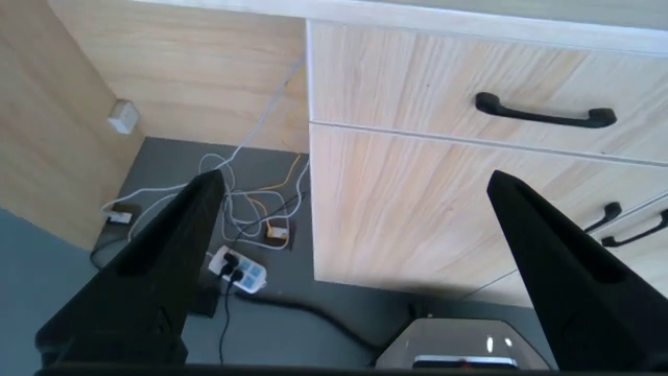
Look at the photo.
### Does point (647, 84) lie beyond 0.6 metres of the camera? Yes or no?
no

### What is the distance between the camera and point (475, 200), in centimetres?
About 47 centimetres.

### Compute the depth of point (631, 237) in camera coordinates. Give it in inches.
It's roughly 20 inches from the lens.

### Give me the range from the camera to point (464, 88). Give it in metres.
0.30 metres or so.

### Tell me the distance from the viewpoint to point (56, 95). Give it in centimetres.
I'd estimate 82 centimetres.

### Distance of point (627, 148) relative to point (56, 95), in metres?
I'd say 1.08 metres.

